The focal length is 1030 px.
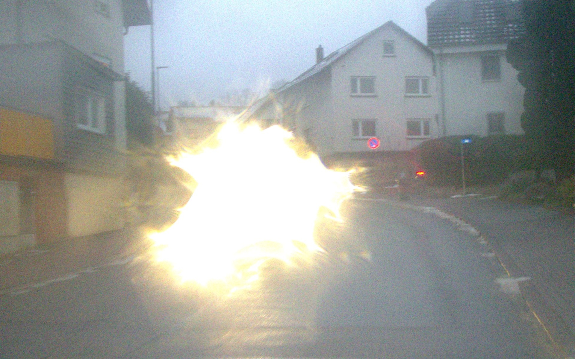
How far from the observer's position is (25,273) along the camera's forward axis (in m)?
15.7

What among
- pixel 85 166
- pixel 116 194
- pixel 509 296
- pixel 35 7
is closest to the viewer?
pixel 509 296

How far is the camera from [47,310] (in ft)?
38.1

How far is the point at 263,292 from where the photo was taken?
41.7 feet

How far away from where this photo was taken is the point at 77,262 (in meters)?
17.3

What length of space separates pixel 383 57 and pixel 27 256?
54.6 m

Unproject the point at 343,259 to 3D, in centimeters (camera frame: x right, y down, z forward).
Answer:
(92, 133, 1632)

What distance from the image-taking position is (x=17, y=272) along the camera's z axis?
16.1 metres

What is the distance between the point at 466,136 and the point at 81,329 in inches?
1325

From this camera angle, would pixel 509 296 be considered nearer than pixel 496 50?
Yes

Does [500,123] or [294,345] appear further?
[500,123]

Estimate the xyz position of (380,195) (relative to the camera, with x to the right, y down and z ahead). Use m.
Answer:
(4.99, 1.04, 54.02)

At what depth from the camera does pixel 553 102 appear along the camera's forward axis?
2684cm

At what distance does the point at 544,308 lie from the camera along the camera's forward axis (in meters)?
10.5

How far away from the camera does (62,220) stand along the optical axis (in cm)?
2197

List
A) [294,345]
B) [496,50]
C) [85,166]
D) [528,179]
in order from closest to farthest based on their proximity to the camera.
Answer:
1. [294,345]
2. [85,166]
3. [528,179]
4. [496,50]

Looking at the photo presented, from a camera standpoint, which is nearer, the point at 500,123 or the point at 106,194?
the point at 106,194

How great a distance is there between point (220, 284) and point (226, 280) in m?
0.24

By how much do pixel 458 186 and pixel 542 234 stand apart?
81.7 feet

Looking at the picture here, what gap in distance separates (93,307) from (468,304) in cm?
421

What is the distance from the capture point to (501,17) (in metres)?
48.0

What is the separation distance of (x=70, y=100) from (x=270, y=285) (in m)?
11.8

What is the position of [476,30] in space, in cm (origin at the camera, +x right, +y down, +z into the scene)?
(884, -670, 4769)
